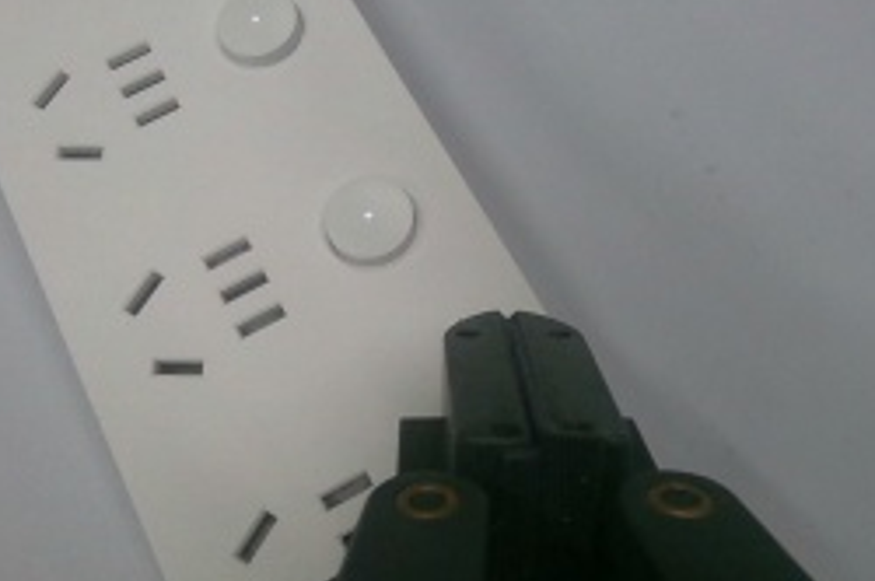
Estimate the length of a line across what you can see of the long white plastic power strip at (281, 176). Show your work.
True size ≈ 6.6 cm
Edge pixels: (41, 278), (421, 117)
Size in pixels = √((421 − 41)² + (278 − 117)²) = 413 px
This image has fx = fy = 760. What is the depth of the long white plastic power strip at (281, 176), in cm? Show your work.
Distance from the camera = focal length × true size / size in pixels = 760 × 6.6 / 413 = 12.1 cm
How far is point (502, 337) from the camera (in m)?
0.090
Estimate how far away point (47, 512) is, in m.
0.141
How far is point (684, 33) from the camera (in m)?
0.165
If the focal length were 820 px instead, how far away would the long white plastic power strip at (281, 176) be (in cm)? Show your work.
Distance from the camera = focal length × true size / size in pixels = 820 × 6.6 / 413 = 13.1 cm
